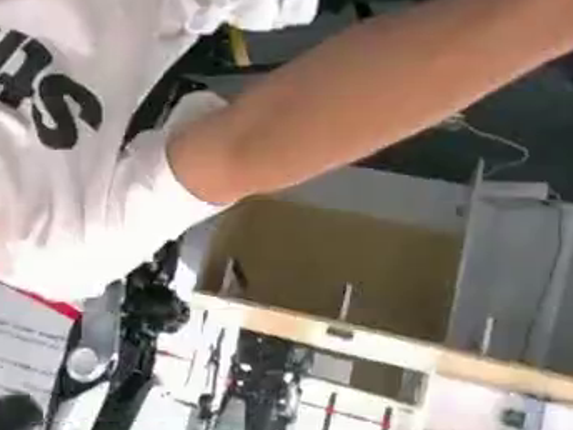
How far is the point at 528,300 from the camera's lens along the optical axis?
9.517ft

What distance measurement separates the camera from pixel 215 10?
0.809 meters

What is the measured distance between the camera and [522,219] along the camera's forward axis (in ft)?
9.709

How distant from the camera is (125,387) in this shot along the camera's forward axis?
6.228 ft

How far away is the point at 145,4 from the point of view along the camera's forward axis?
0.742 metres

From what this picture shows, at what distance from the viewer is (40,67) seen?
27.12 inches

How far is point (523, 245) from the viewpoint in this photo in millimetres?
2942

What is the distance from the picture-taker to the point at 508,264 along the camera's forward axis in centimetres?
292.2
